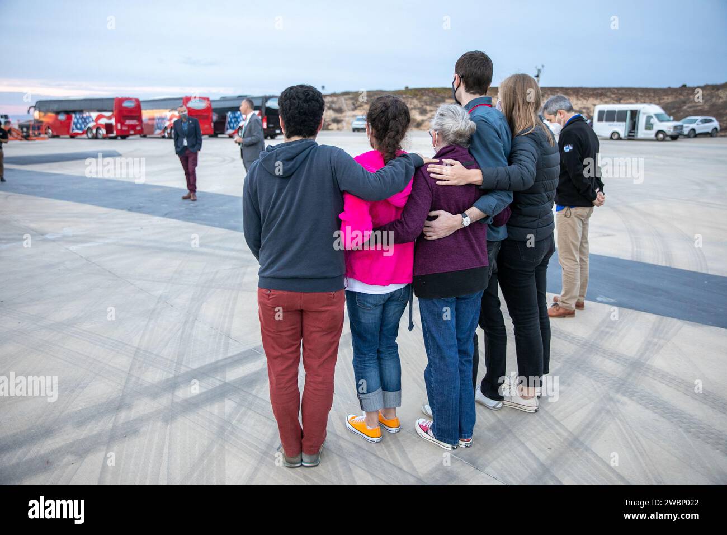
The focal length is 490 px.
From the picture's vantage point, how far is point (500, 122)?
2646 mm

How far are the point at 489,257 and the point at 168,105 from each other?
36481 millimetres

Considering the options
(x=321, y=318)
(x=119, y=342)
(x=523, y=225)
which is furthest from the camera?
(x=119, y=342)

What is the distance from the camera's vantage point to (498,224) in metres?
2.81

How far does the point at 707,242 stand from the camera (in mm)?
6914

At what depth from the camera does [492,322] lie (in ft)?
10.2

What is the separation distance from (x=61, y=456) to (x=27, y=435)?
1.20 feet

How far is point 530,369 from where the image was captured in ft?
10.1

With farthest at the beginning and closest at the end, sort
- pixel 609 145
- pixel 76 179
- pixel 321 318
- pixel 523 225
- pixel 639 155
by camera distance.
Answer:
pixel 609 145, pixel 639 155, pixel 76 179, pixel 523 225, pixel 321 318

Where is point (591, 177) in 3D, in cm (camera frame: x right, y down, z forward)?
(198, -78, 429)

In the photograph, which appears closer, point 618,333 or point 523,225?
point 523,225

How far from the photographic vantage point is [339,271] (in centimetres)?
242

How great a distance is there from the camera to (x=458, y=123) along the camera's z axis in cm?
248

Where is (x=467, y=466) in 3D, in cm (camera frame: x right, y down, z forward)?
(54, 104, 260)

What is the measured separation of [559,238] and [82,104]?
38510 millimetres

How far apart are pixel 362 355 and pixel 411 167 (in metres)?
1.04

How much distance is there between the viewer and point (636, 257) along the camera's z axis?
6309 mm

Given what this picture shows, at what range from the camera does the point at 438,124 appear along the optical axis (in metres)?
2.51

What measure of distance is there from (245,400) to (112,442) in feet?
2.57

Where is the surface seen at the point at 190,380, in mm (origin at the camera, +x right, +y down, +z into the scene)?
(-1198, 787, 3438)

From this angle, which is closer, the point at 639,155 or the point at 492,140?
the point at 492,140
